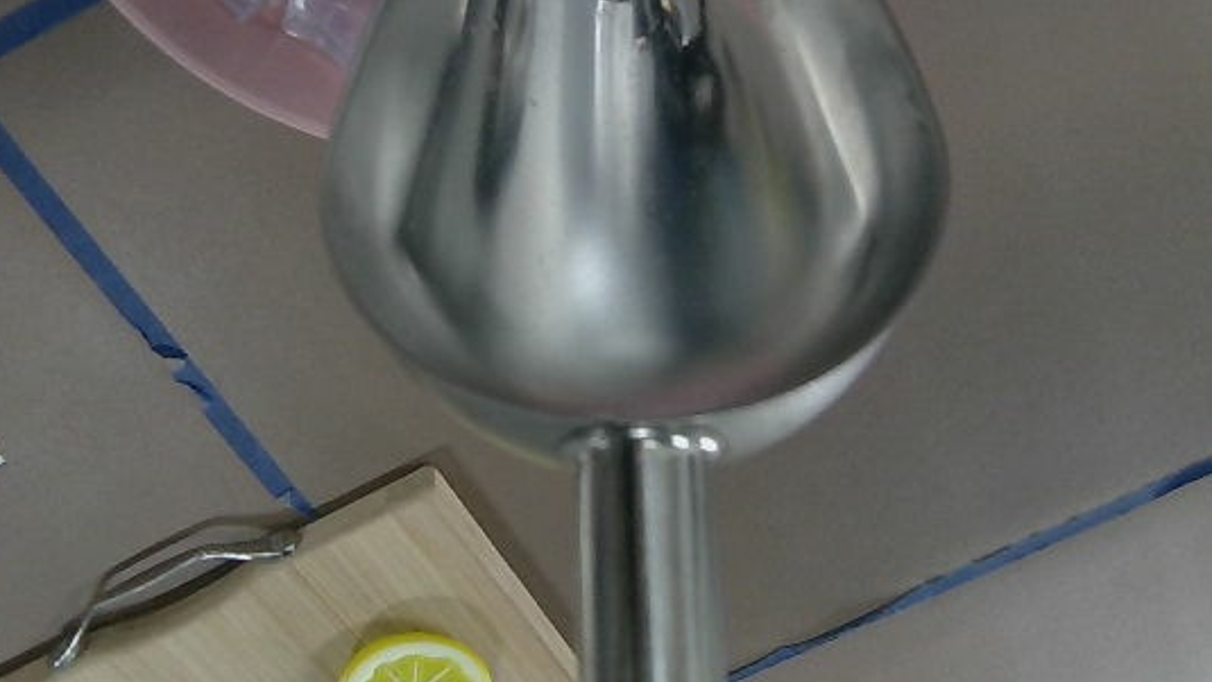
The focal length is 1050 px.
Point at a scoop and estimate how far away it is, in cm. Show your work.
Pixel: (633, 193)
Endpoints: (329, 161), (866, 363)
Apparent size = sqrt((866 - 329)^2 + (363 - 161)^2) = 574 px
True size: about 7.3 cm
Distance from the camera = focal length * true size / apparent size = 1050 * 7.3 / 574 = 13.4 cm
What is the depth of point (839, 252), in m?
0.13
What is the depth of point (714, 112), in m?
0.13
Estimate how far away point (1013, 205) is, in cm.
39.8
